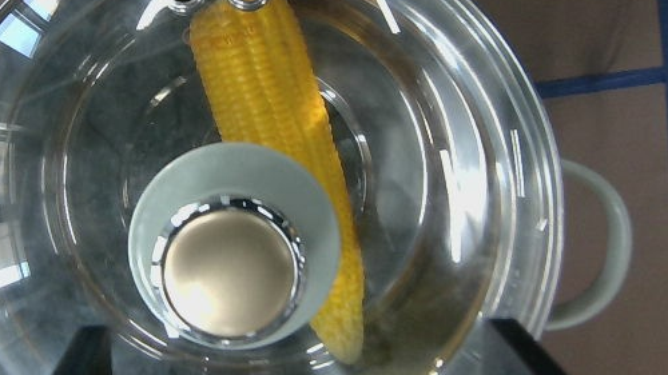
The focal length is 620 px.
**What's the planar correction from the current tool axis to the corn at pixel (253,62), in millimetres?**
Left: 9 mm, up: 68 mm

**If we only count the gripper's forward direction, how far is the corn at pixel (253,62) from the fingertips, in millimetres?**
About 122 mm

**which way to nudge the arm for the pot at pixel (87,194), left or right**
Left

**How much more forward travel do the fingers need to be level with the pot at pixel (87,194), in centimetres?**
About 14.8 cm

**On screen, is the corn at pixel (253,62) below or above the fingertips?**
Above

